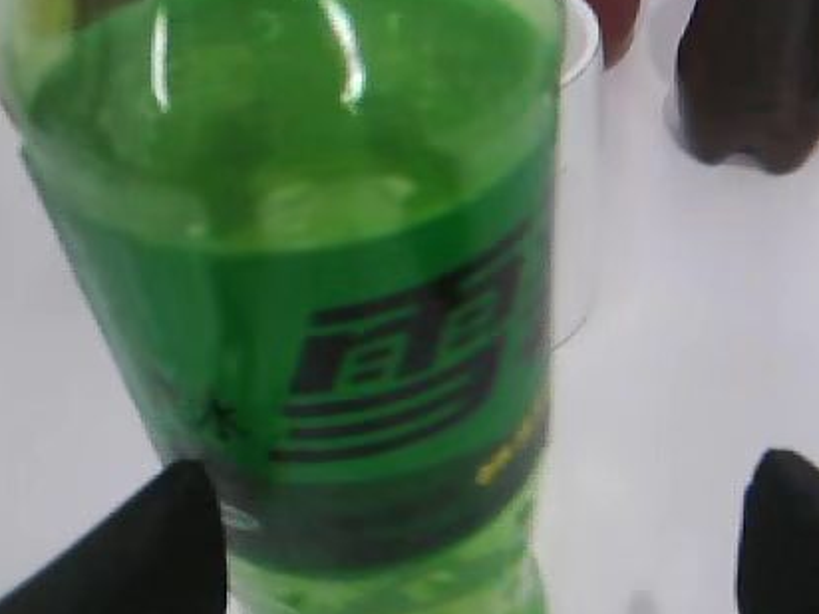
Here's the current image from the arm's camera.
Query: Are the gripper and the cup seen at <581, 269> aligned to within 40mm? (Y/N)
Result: Y.
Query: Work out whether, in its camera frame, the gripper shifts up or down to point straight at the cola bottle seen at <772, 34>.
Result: Up.
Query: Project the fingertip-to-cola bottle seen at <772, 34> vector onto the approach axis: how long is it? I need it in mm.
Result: 175mm.
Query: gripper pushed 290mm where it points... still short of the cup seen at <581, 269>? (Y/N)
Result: N.
